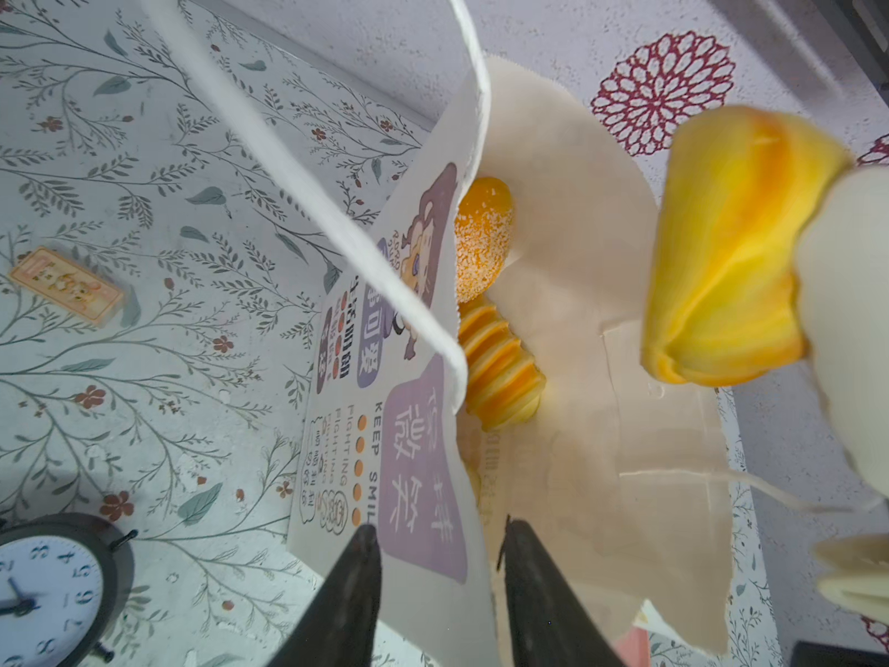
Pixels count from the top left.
Input: If the wrist camera rolled 180 degrees about its lens axis, on which side of the small orange tag at (68, 284) would the ridged roll appear, left or right?
Output: Left.
Input: From the camera's view, does putting your hand on the right side of the sugared bun and pushing move the sugared bun toward the small orange tag at (68, 284)?
Output: Yes.
